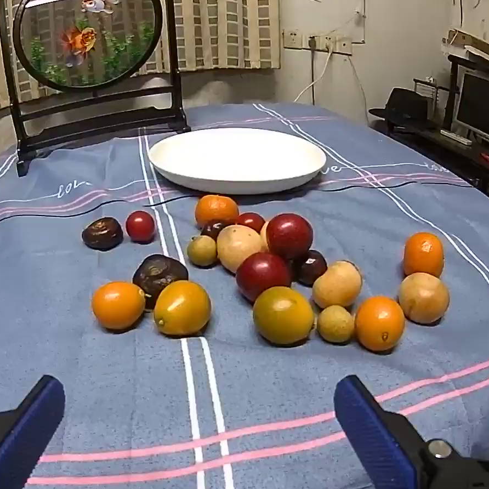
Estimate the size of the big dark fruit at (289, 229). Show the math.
True size ≈ 3.6 cm
Edge pixels: (289, 213), (289, 259)
Apparent size = 259 − 213 = 46 px
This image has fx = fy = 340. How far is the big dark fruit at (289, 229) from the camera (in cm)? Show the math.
Distance from the camera = focal length × true size ÷ apparent size = 340 × 3.6 ÷ 46 = 26.6 cm
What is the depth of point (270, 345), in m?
0.226
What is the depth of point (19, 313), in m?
0.262
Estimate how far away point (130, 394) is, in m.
0.194
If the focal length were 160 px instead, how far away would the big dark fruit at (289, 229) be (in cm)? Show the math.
Distance from the camera = focal length × true size ÷ apparent size = 160 × 3.6 ÷ 46 = 12.5 cm
